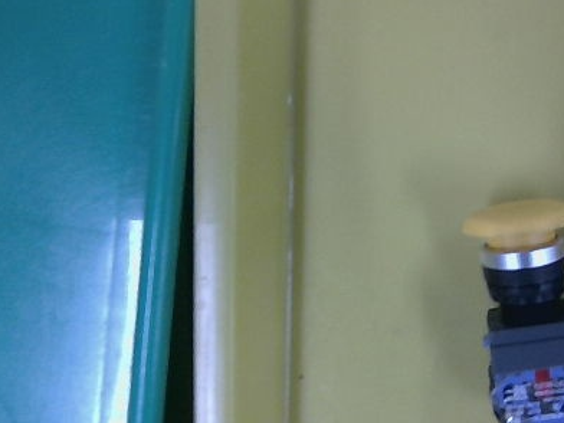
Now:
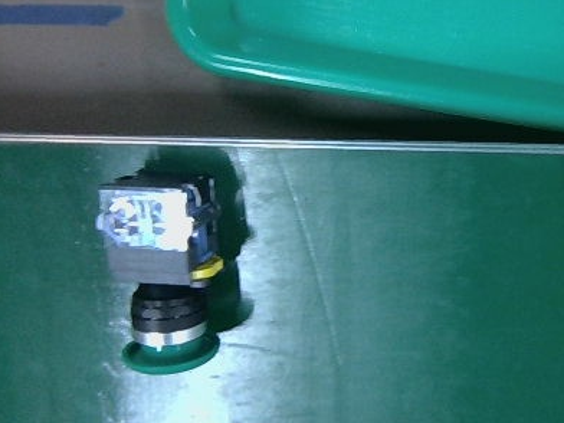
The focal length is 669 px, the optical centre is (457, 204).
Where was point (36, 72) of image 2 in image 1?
out of view
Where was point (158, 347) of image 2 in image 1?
out of view
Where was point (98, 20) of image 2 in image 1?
out of view
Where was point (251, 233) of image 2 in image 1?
out of view
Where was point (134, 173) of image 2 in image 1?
out of view
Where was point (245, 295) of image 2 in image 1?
out of view
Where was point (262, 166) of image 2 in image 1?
out of view
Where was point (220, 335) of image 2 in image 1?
out of view
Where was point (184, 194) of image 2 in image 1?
out of view
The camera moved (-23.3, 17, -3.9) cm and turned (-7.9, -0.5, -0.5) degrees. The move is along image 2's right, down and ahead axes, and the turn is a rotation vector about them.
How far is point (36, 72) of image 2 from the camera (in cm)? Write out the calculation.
Match in image 1: out of view, so can't triangulate
Estimated depth ≈ 34.2 cm
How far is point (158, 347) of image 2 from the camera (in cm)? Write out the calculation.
Match in image 1: out of view, so can't triangulate
Estimated depth ≈ 27.5 cm
